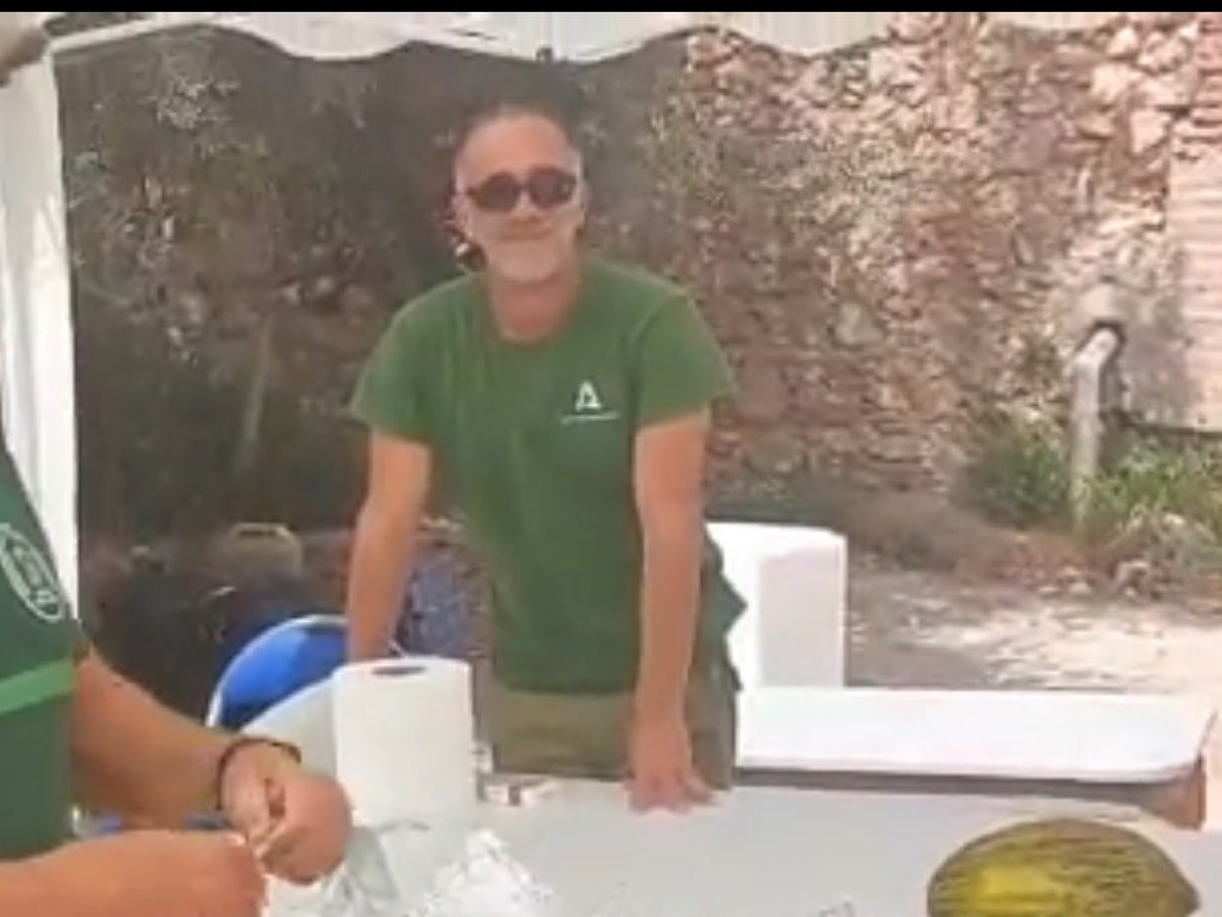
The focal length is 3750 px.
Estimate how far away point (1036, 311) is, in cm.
451.0
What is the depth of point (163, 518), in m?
4.46
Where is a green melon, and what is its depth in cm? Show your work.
Position in the image: (1061, 899)
Endpoints: (926, 896), (1198, 901)
Size in the image = √((1198 - 926)² + (901 - 896)²) = 272 px
Actual size ≈ 28.0 cm
Distance = focal length × actual size / size in the image = 3750 × 28.0 / 272 = 386.0 cm
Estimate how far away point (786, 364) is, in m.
4.54
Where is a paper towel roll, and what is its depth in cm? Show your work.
Position in the image: (406, 741)
Endpoints: (401, 659), (410, 822)
Size in the image = √((410 - 401)² + (822 - 659)²) = 163 px
Actual size ≈ 19.2 cm
Distance = focal length × actual size / size in the image = 3750 × 19.2 / 163 = 441.7 cm
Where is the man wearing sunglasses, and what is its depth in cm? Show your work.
Position in the image: (561, 479)
Endpoints: (479, 118), (636, 805)
Size in the image = √((636 - 479)² + (805 - 118)²) = 705 px
Actual size ≈ 84.4 cm
Distance = focal length × actual size / size in the image = 3750 × 84.4 / 705 = 448.9 cm
